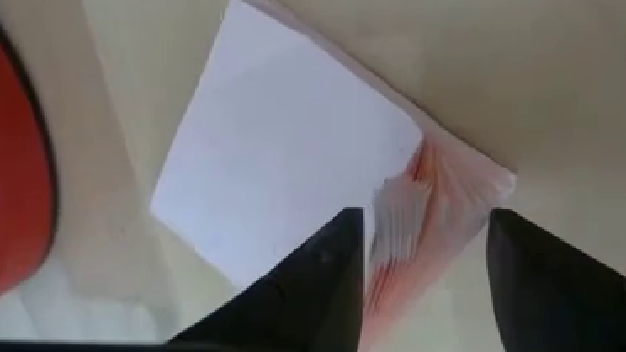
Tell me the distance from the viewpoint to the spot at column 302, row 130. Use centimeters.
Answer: approximately 13.2 cm
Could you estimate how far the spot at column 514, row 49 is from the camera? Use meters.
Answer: approximately 0.104 m
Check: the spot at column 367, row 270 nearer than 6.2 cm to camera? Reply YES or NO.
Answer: NO
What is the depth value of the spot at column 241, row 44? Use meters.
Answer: approximately 0.130 m
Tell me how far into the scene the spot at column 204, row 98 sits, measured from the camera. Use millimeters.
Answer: approximately 141 mm
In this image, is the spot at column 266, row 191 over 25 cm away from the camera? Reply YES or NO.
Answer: NO
